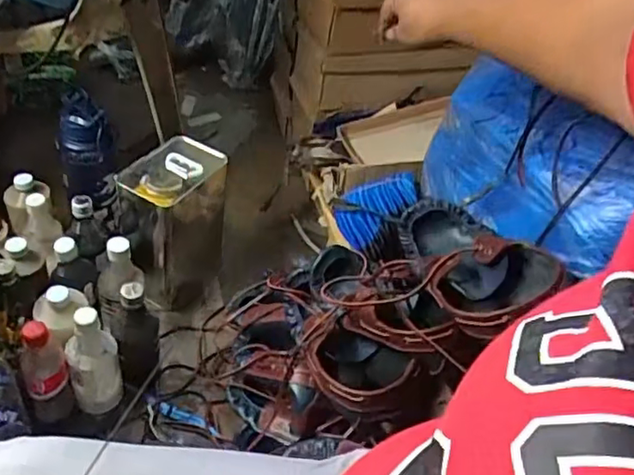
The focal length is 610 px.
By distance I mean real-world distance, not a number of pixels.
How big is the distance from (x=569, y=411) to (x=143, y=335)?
0.690m

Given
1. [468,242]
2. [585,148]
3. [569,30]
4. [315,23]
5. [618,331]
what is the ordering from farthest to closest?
[315,23]
[468,242]
[585,148]
[569,30]
[618,331]

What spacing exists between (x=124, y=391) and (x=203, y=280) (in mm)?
255

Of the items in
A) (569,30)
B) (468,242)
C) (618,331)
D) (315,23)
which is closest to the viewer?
(618,331)

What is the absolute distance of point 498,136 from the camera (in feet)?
2.519

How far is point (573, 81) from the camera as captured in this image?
42.1 centimetres

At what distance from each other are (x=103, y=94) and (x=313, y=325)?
1.047 meters

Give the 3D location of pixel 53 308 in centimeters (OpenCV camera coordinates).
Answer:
(-35.3, 9.6, 78.0)

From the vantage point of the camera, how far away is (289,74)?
1.326 metres

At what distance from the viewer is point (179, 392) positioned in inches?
34.87

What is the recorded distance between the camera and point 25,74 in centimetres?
142.8

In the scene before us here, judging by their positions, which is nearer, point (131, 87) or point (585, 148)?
point (585, 148)

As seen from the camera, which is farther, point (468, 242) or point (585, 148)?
point (468, 242)

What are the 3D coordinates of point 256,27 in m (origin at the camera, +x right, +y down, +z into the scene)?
(-0.154, -0.516, 1.502)

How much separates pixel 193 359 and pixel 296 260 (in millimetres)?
288

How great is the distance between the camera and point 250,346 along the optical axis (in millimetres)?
864

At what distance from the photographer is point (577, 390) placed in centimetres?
18.2

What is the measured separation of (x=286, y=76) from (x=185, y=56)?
343 millimetres

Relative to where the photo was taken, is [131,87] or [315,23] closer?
[315,23]

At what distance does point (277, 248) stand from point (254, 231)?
5.7 centimetres

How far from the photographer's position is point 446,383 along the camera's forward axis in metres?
0.694

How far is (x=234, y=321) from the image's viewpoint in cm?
90.1

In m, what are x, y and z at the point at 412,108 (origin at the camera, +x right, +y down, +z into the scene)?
(0.165, -0.230, 1.130)
